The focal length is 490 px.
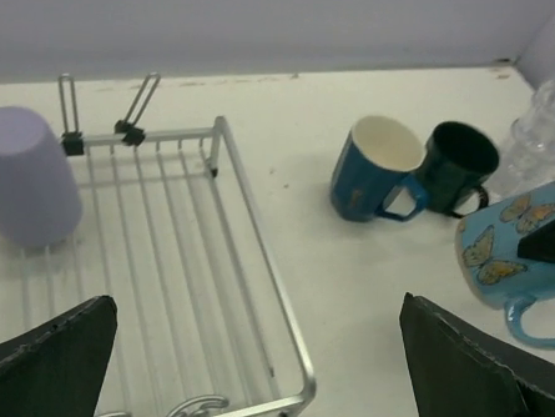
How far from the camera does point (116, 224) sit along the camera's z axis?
51.3 centimetres

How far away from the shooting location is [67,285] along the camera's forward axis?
461 millimetres

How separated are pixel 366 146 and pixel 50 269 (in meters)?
0.338

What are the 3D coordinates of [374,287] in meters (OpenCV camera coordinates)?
(0.108, 0.089, 0.535)

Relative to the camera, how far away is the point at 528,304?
1.154ft

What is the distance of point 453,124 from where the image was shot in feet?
2.001

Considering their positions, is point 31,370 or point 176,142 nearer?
point 31,370

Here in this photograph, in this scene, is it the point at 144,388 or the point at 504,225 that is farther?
the point at 144,388

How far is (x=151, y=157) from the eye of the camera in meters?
0.578

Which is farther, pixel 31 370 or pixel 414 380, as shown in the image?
pixel 414 380

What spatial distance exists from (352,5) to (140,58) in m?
0.311

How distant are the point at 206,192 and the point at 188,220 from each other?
0.148 ft

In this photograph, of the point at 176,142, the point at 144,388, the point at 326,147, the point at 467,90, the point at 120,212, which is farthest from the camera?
the point at 467,90

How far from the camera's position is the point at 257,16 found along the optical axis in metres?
0.687

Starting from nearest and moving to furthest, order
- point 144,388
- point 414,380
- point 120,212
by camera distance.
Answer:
point 414,380
point 144,388
point 120,212

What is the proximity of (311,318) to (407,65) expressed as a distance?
548 mm

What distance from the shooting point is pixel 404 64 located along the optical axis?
2.818 ft

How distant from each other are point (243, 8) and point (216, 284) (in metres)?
0.386

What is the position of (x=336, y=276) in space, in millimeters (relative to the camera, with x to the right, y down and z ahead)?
(65, 76, 534)

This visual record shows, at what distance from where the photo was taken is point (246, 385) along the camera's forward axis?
43.8cm

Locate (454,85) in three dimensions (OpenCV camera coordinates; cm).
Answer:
(29.2, -20.1, 81.6)

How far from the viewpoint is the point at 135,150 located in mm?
574

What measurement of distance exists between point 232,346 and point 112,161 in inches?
10.12
